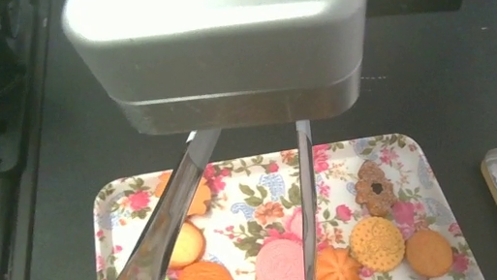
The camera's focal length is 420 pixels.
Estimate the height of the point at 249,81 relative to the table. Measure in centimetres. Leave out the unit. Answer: 29.0
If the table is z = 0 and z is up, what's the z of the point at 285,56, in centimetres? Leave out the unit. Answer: 29.6
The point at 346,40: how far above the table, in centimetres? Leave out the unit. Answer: 30.0
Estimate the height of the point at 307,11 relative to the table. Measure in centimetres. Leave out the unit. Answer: 30.3
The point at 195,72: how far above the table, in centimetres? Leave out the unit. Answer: 29.1
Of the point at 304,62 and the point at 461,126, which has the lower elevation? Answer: point at 461,126
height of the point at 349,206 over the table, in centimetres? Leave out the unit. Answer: 0.0
